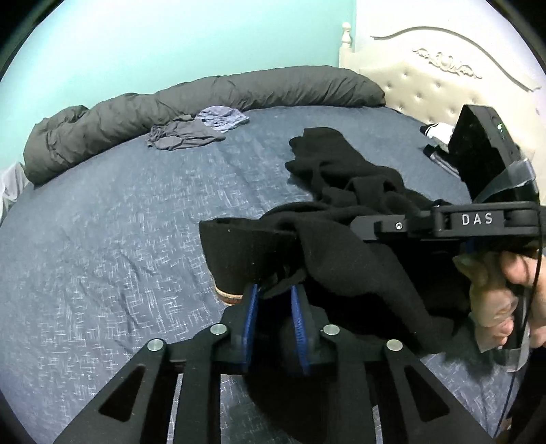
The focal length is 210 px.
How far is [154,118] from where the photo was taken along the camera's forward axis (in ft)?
1.845

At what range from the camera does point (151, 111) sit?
1.816ft

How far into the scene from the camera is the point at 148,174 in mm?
383

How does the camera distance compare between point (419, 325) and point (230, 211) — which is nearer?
point (419, 325)

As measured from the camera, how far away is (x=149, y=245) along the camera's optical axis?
0.246 meters

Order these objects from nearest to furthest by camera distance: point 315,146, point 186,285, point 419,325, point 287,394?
point 419,325
point 287,394
point 186,285
point 315,146

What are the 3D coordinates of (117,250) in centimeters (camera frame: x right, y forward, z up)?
(-21.8, 23.3, -2.5)

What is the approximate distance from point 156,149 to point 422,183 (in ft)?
2.264

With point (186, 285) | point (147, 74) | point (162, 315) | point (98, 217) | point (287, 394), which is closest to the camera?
point (287, 394)

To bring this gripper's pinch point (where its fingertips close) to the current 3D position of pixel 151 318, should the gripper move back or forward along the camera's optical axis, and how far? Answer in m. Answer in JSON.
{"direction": "forward", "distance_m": 0.049}

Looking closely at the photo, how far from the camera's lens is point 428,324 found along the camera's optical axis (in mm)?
102

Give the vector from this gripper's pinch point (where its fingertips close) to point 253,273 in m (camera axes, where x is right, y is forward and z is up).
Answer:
(-0.013, 0.007, 0.008)

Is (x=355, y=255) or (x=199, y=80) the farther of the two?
(x=199, y=80)

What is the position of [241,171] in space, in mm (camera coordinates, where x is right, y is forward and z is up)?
(-61, 384, 115)

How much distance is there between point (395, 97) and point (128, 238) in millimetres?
1249

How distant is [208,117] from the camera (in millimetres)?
630

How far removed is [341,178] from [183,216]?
0.763 ft

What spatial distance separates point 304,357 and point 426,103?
114.1 cm

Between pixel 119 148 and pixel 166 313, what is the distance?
2.098ft

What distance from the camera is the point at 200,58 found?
0.745m

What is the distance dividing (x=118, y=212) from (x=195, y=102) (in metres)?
0.547

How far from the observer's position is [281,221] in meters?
0.146

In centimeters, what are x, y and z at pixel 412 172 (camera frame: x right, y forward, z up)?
(34.0, 42.0, 14.6)

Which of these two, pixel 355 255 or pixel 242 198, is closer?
pixel 355 255

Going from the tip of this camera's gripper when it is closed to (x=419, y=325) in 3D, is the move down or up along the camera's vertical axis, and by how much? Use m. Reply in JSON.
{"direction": "down", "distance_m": 0.025}

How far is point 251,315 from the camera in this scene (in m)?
0.087

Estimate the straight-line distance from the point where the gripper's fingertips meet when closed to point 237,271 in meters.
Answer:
0.027
